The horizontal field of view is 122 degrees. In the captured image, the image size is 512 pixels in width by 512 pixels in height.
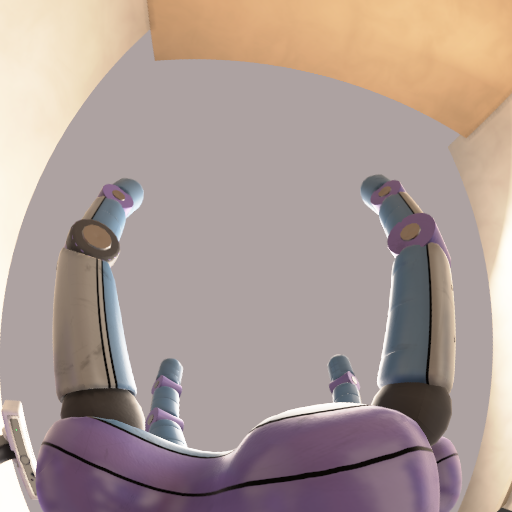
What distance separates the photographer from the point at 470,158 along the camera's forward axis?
167.4 cm

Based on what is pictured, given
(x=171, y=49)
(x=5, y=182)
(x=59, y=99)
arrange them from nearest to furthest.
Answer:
(x=5, y=182) → (x=59, y=99) → (x=171, y=49)

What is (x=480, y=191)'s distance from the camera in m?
1.598

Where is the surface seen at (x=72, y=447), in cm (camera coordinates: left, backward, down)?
(3.3, -2.4, 3.5)

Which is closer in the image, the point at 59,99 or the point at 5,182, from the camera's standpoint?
the point at 5,182

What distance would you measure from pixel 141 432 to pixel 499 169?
2799 millimetres

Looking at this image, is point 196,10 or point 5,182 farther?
point 196,10

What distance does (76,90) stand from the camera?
67.3 centimetres

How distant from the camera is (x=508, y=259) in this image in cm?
127.5

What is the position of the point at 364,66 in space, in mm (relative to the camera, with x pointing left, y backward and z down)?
(-849, -1323, -1482)

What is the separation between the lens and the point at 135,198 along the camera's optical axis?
0.122m

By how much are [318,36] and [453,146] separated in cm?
201.0

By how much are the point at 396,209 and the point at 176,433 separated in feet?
0.566

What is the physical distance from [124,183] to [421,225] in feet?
0.481

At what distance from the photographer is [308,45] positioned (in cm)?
123.8

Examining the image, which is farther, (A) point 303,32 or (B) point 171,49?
(B) point 171,49

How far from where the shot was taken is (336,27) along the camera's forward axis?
1.051 m

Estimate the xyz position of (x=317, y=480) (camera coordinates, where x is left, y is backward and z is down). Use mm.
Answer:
(-7, -18, 25)

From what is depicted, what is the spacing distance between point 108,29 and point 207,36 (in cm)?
78.3

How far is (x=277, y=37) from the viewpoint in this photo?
1.199 m

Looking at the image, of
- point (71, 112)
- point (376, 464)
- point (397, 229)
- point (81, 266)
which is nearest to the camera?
point (376, 464)

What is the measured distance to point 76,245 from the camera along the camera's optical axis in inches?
2.56

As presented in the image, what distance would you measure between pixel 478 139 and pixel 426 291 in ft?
9.730
